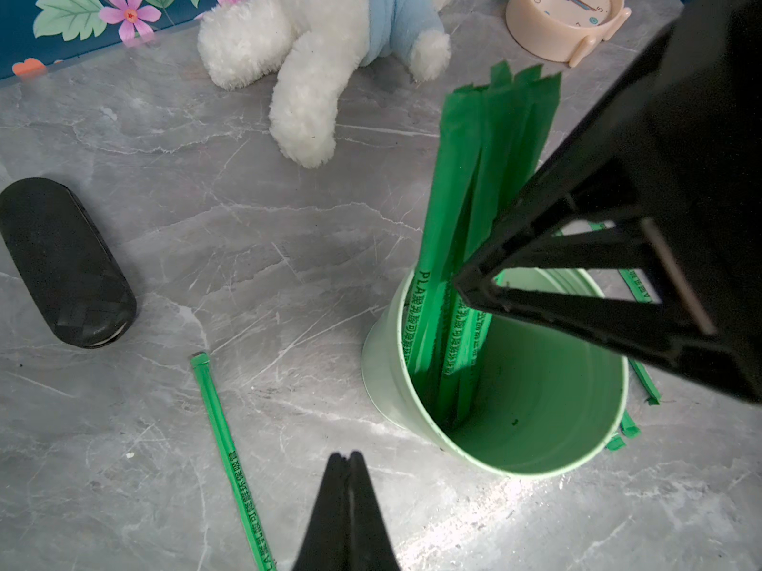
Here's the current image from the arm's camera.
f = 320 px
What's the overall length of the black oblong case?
16.5 centimetres
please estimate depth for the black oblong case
25.9 centimetres
